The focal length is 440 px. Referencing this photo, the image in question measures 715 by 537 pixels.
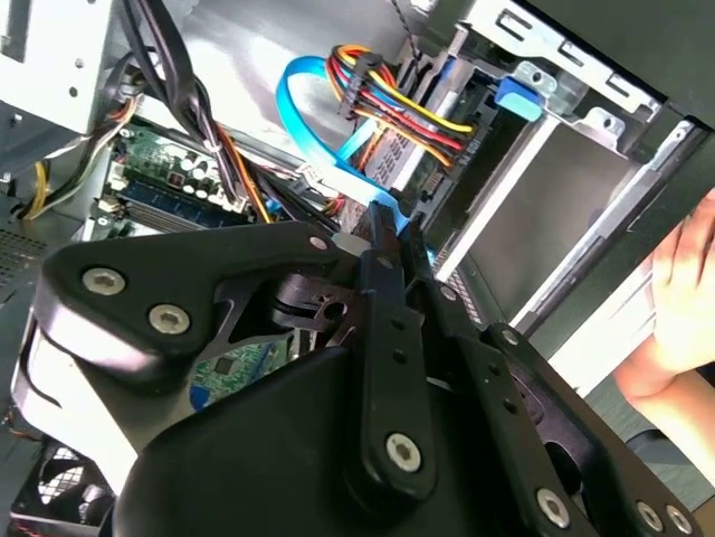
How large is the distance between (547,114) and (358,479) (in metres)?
0.160

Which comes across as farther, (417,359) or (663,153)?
(663,153)

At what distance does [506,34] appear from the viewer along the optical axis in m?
0.142

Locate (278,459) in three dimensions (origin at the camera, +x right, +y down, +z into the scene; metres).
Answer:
(-0.011, 0.027, 0.063)

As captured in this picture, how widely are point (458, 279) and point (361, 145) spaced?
10.7 centimetres

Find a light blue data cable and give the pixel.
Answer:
(295,116)

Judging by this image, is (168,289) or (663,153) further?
(663,153)

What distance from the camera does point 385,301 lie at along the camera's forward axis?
0.099 m

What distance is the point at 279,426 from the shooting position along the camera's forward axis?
0.067 meters

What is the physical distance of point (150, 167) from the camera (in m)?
0.310

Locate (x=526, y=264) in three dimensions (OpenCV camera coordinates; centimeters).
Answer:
(9.6, -0.1, 24.9)

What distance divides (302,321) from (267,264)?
0.020 m

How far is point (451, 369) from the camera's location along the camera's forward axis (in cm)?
9.7

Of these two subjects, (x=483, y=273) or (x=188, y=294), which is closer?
(x=188, y=294)

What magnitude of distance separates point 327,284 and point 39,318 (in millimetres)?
64

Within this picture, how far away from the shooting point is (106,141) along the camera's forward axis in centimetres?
29.1

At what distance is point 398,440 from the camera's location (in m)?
0.065

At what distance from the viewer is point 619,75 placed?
5.92 inches
